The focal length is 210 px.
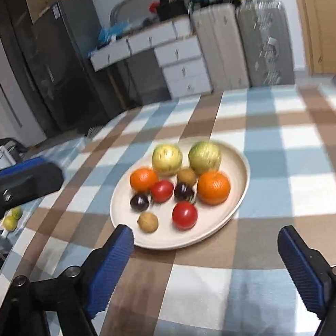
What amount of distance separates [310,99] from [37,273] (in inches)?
26.56

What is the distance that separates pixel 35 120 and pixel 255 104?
11.735 feet

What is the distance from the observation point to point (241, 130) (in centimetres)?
38.3

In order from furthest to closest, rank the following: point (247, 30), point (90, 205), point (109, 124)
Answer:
1. point (247, 30)
2. point (109, 124)
3. point (90, 205)

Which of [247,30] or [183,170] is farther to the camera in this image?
[247,30]

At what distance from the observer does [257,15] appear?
1121mm

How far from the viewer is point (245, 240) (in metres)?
0.214

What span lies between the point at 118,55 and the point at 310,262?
2.119 metres

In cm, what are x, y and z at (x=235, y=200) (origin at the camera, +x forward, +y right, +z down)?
(25.2, 8.4, 4.1)

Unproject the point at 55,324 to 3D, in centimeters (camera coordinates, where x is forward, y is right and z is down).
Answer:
(20.1, -17.2, 21.1)

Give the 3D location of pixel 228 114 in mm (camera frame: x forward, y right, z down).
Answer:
(452, 136, -123)

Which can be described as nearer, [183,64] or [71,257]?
[71,257]

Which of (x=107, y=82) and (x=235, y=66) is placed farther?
(x=107, y=82)

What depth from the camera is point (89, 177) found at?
18.33 inches

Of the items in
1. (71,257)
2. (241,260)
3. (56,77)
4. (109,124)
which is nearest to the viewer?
(241,260)

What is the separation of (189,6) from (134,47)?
1.972ft

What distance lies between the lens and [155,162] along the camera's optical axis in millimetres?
328

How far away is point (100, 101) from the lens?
2198 millimetres

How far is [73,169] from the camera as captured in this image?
0.532m

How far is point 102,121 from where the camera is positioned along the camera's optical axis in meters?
2.405

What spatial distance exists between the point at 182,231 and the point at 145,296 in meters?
0.093

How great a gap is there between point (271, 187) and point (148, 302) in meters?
0.211

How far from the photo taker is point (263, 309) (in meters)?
0.148
